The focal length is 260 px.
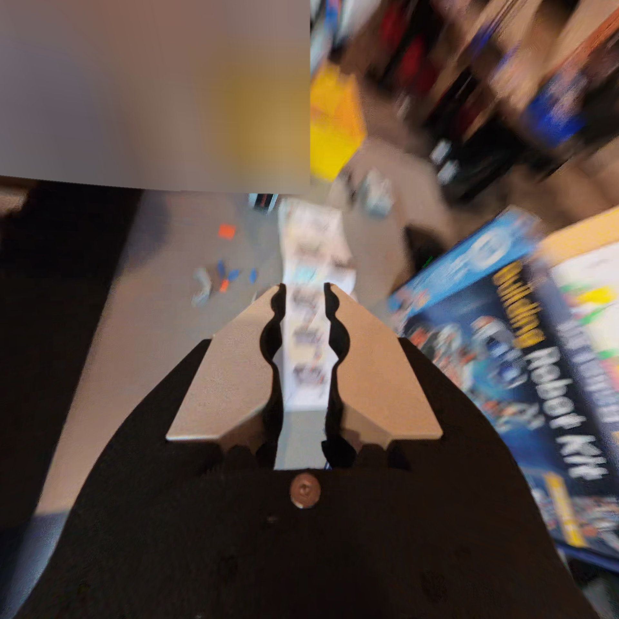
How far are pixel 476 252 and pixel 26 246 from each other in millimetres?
511

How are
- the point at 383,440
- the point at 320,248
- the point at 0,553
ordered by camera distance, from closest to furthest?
the point at 383,440
the point at 0,553
the point at 320,248

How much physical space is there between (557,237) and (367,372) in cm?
42.4

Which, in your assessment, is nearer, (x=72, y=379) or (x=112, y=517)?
(x=112, y=517)

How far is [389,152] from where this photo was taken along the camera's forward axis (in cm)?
73.5

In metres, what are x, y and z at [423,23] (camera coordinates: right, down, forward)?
(1.228, -3.088, 2.806)

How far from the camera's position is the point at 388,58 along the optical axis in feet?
10.73

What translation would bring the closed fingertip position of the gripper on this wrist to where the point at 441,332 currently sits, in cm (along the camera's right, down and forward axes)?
(18.2, 4.5, 20.2)

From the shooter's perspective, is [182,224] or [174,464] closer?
[174,464]

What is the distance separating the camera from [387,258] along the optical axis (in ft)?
1.76

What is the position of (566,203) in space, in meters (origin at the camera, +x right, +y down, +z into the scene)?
(3.730, -1.541, 3.767)

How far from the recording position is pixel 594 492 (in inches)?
7.80

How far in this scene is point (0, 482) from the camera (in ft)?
0.67

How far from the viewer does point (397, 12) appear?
10.658 ft

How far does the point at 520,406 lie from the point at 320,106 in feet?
2.29

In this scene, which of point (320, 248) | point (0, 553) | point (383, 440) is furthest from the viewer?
point (320, 248)

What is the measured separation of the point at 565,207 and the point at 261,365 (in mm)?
5284

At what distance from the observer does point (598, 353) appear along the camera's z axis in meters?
0.24

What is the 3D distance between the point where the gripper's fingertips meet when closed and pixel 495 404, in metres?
0.26

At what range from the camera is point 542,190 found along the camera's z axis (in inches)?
139.03

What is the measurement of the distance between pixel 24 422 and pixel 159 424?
267 mm

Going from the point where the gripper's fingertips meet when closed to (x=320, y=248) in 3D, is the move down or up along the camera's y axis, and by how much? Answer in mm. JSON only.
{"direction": "up", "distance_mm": 95}

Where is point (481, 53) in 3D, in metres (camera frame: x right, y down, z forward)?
(1.300, -1.935, 1.960)

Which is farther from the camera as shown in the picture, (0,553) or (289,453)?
(289,453)

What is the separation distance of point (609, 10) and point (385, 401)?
16.786ft

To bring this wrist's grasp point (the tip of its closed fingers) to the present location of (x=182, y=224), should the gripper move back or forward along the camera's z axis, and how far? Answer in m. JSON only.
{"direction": "forward", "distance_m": 0.227}

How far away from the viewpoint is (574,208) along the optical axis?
12.510 feet
